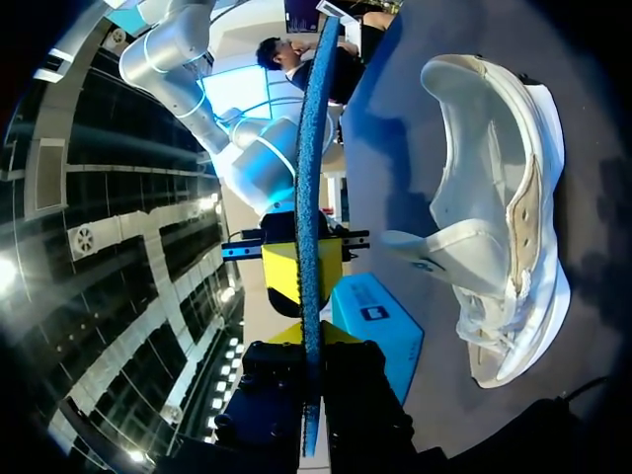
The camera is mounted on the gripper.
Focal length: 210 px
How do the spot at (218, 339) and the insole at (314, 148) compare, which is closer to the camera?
the insole at (314, 148)
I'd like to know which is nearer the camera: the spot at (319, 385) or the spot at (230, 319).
the spot at (319, 385)
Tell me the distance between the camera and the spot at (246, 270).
about 2.64 metres
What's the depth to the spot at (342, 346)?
about 0.08 metres
